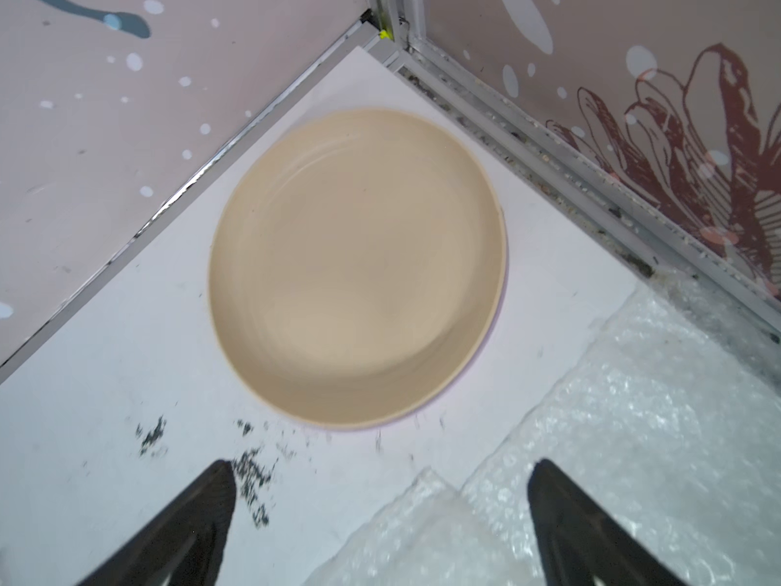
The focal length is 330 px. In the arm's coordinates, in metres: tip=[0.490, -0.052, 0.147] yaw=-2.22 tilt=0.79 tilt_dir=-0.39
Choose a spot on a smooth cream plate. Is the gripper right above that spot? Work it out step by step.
Smooth cream plate: pixel (356, 268)
Going straight down, the gripper lands at: (431, 432)
Offset right in the image ≈ -0.044 m
Offset up in the image ≈ 0.099 m
Image right, in the arm's axes = (cos(yaw), sin(yaw)) = (cos(-2.22), sin(-2.22)) = (-0.605, -0.797)
Image up, in the arm's axes = (-sin(yaw), cos(yaw)) = (0.797, -0.605)
Move = offset right · image right + offset up · image up = -0.044 · (-0.605, -0.797) + 0.099 · (0.797, -0.605) = (0.106, -0.025) m
Target = tip + move = (0.490, -0.052) + (0.106, -0.025) = (0.596, -0.077) m
Length of the move = √(0.106² + (-0.025)²) = 0.109 m
Lined up (within 0.02 m)? 0.109 ≥ 0.02, so no
